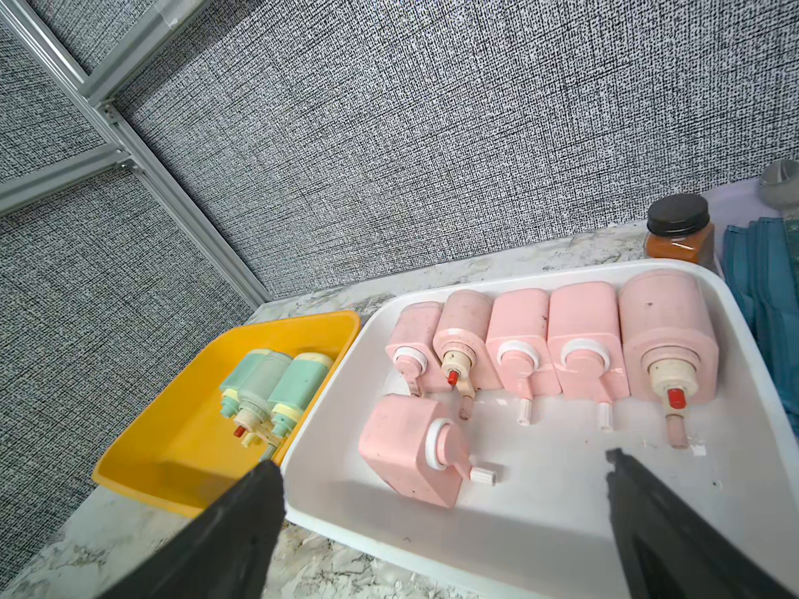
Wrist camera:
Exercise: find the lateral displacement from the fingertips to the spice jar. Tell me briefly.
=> Something like 7.7 inches to the right.
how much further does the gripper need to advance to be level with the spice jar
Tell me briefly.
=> 8.1 inches from the fingertips.
